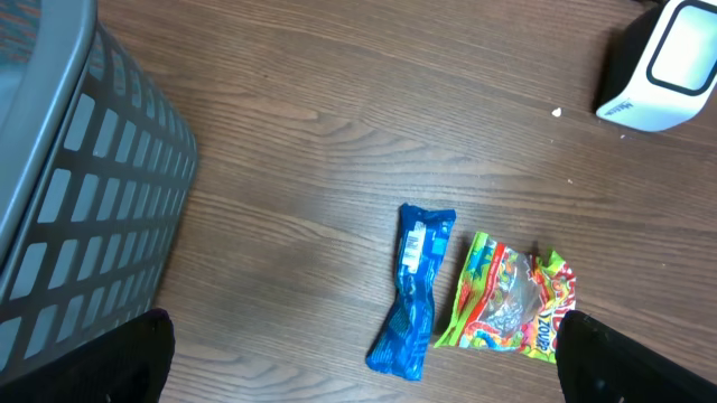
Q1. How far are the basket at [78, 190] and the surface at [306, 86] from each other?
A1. Best guess: 27.2cm.

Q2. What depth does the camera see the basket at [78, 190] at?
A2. The basket at [78, 190] sits about 19.2cm away.

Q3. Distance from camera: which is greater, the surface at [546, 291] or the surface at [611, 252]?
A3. The surface at [611, 252] is more distant.

